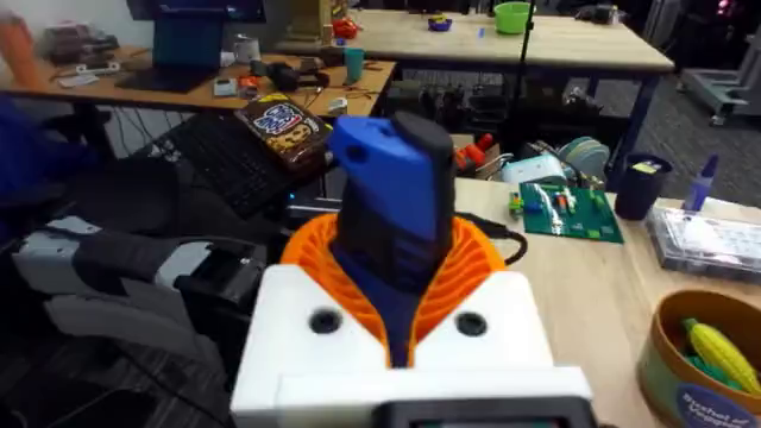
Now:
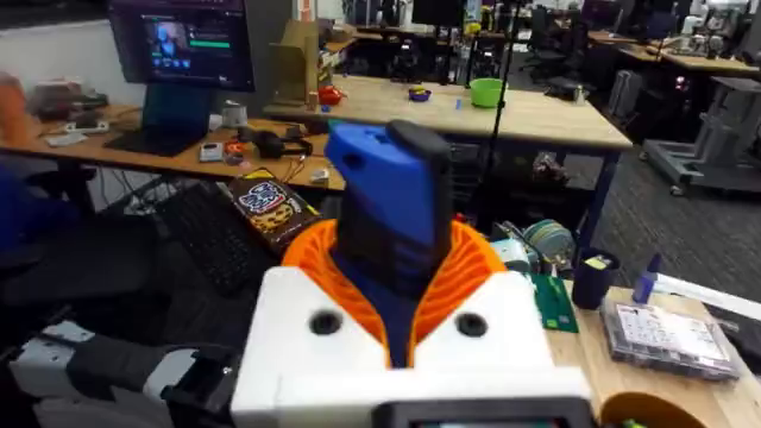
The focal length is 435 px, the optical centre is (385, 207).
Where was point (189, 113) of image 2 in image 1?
[200, 50]
